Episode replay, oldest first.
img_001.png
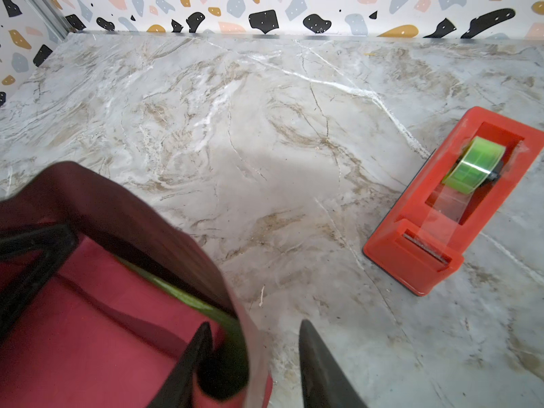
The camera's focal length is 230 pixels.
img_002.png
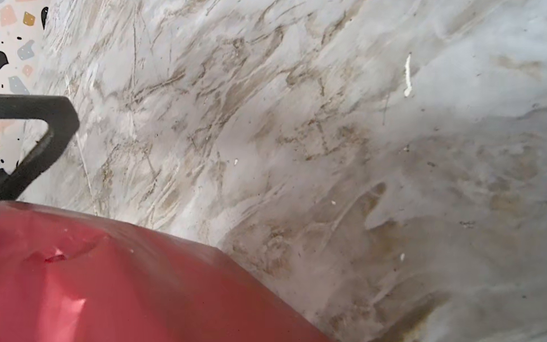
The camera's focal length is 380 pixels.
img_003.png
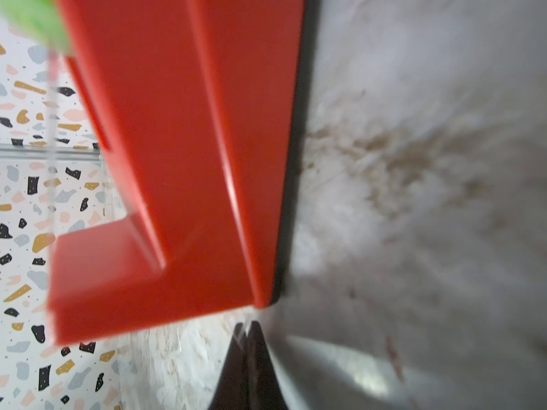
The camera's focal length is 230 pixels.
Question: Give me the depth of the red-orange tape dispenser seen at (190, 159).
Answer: 51 millimetres

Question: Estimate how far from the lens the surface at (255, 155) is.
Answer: 62 millimetres

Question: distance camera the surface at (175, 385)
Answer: 197 millimetres

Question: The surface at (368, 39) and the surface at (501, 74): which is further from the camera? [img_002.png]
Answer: the surface at (368, 39)

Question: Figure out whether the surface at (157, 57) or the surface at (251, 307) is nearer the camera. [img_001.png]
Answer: the surface at (251, 307)

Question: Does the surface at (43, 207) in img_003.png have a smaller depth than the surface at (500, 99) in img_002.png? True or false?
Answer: false

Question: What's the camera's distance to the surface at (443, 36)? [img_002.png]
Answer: 180 millimetres

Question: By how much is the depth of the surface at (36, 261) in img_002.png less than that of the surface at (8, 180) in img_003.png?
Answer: 463 millimetres

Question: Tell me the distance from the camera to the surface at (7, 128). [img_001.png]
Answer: 390 millimetres

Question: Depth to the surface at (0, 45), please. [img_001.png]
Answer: 449 millimetres

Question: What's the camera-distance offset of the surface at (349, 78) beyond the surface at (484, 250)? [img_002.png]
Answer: 49 millimetres

